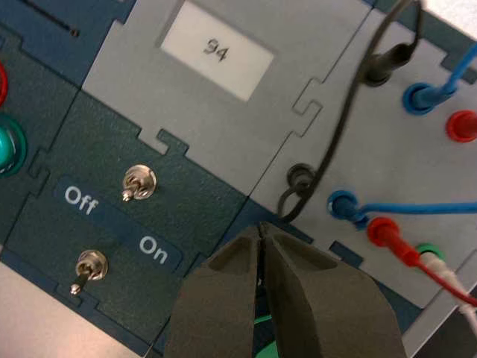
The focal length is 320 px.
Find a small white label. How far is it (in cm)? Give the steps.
Pixel: (203, 42)
Opposite edges: (173, 24), (261, 79)
Span in the image = √((261 - 173)² + (79 - 24)²) = 104 px
True span ≈ 4.8 cm
Distance from the camera = focal length × true span / span in the image = 320 × 4.8 / 104 = 14.8 cm
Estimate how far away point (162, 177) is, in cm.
15.6
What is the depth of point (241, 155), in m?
0.149
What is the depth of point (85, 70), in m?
0.153
